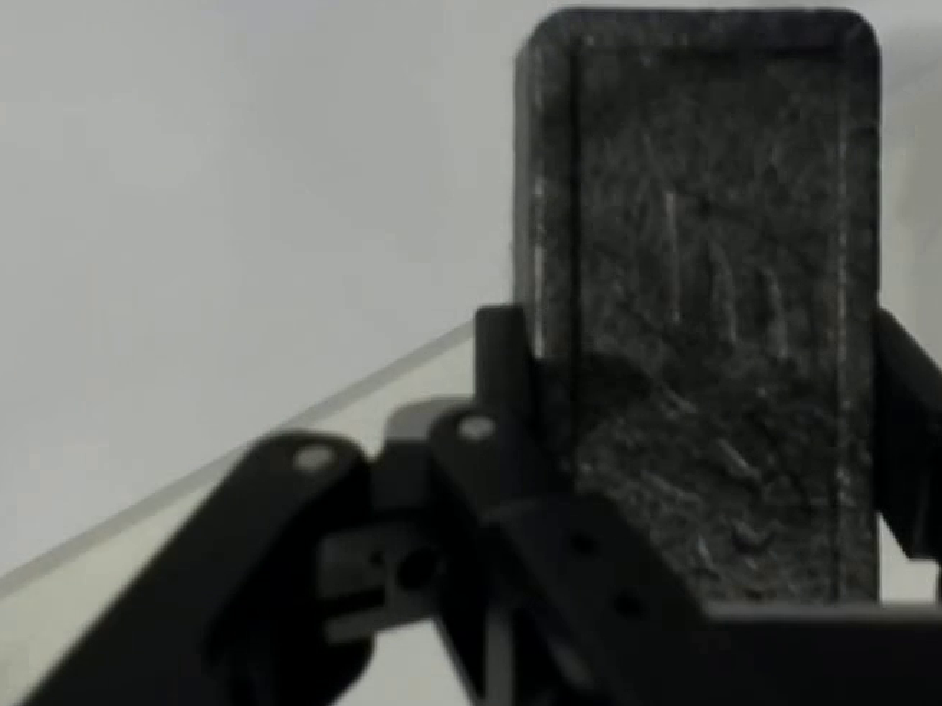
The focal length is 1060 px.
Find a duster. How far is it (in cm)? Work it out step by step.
Location: (716, 196)
Edges: (521, 306), (876, 306)
Apparent span = 876 - 521 = 355 px
True span ~ 4.9 cm
Distance = focal length * true span / apparent span = 1060 * 4.9 / 355 = 14.6 cm
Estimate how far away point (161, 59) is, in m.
0.255
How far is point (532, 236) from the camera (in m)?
0.145
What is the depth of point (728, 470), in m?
0.143
